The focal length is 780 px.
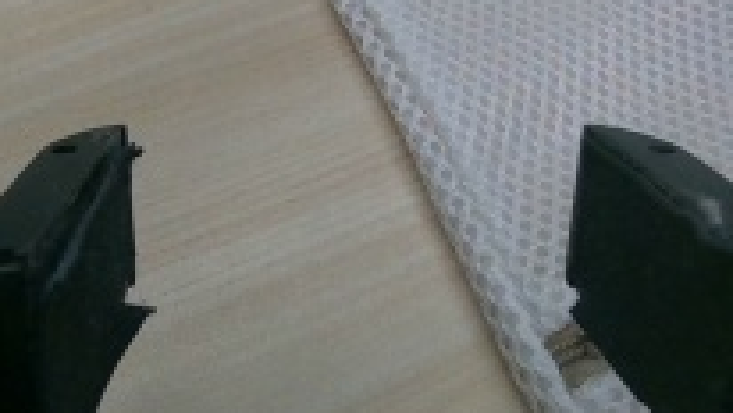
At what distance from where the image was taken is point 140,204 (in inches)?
6.27

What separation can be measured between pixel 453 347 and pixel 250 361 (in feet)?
0.13

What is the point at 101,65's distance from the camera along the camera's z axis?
0.560ft

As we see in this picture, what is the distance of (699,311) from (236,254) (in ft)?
0.32

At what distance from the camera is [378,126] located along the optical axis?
18.0cm

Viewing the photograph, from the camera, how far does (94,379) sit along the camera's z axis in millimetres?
84

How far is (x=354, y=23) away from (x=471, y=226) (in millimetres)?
58

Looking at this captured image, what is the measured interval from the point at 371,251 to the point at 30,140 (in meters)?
0.08

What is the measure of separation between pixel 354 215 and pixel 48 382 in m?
0.10

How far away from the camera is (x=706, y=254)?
7.9 cm

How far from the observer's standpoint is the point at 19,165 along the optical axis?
0.516ft

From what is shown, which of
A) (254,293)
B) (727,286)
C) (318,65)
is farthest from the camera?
(318,65)

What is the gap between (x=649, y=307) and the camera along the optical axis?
89mm

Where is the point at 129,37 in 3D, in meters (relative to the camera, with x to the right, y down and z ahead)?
(-0.056, -0.040, 0.176)

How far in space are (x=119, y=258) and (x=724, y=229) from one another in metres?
0.07

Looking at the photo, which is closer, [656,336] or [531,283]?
[656,336]

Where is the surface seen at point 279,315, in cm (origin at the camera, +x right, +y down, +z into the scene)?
(-1.8, 2.1, 15.6)

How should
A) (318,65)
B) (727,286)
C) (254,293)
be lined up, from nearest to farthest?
(727,286) < (254,293) < (318,65)

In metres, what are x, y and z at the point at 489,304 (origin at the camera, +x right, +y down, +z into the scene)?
(0.025, 0.020, 0.164)

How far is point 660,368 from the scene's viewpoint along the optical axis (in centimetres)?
8.9

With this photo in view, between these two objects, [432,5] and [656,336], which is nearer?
[656,336]

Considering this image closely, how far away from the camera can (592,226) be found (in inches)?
3.90

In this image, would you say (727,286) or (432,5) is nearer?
(727,286)
